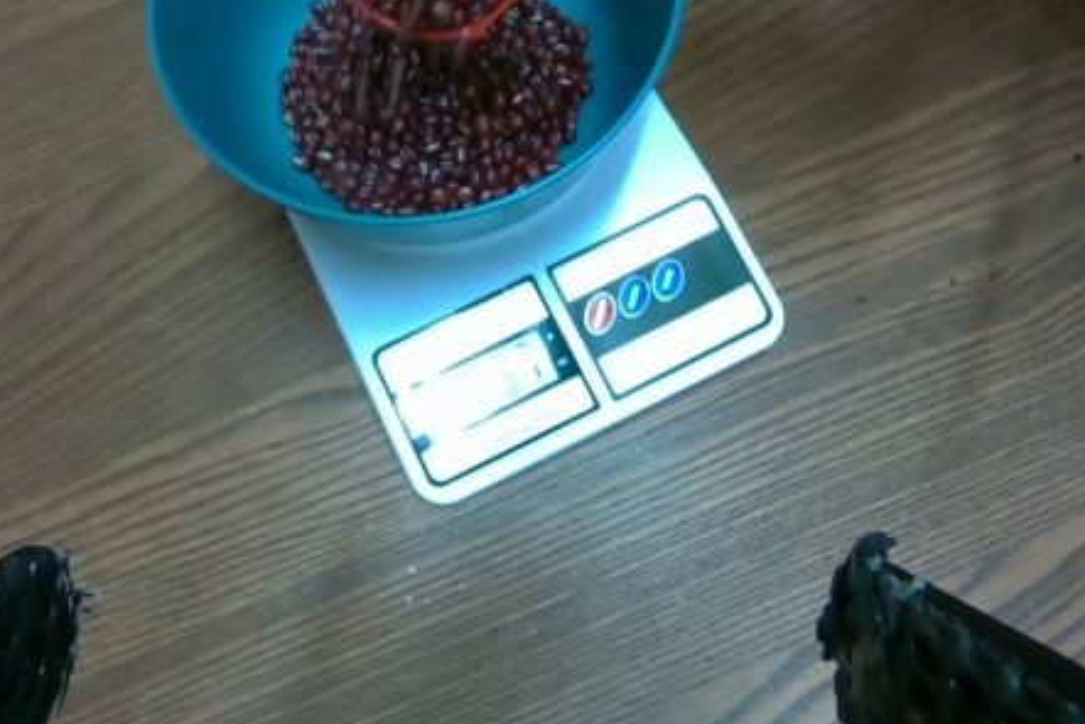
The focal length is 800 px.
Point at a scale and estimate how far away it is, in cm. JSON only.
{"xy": [526, 332], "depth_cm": 29.7}
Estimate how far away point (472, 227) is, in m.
0.252
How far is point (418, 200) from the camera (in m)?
0.279
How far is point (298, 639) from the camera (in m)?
0.292
